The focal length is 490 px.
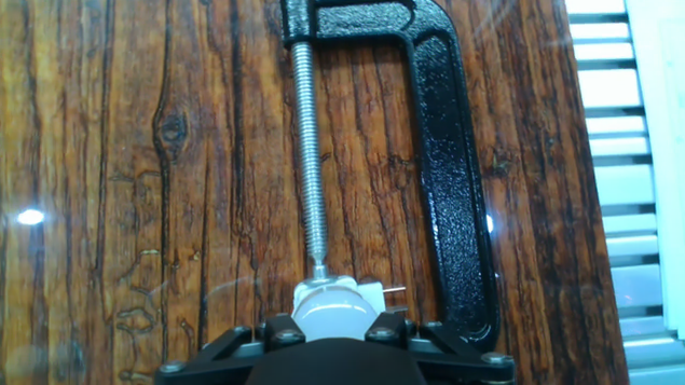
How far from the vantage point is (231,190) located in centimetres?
36.1

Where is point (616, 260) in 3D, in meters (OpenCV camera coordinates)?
(0.212, 0.052, 0.377)

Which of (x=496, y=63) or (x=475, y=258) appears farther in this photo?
(x=496, y=63)

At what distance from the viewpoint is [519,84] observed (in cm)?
38.6

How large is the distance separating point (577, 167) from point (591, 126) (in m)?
0.036

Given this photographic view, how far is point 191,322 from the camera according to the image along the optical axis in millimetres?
350

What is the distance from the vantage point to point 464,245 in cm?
35.6

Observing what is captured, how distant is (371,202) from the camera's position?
1.208 feet

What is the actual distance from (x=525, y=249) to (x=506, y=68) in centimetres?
14.3

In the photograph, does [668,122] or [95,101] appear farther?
[668,122]

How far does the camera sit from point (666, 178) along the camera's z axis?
1.268ft

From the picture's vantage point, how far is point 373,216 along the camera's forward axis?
0.367m

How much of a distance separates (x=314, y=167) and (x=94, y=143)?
0.533 ft

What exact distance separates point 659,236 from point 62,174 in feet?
1.487

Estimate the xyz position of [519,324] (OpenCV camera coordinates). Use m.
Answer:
(0.132, 0.098, 0.366)

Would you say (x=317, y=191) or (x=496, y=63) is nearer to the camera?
(x=317, y=191)

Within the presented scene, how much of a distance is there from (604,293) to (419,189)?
0.534 ft

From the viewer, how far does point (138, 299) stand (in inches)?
13.75

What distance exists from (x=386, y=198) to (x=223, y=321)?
148 millimetres

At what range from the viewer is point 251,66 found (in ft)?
1.221

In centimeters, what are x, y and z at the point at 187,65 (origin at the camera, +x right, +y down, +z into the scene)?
(-11.7, -9.6, 36.9)
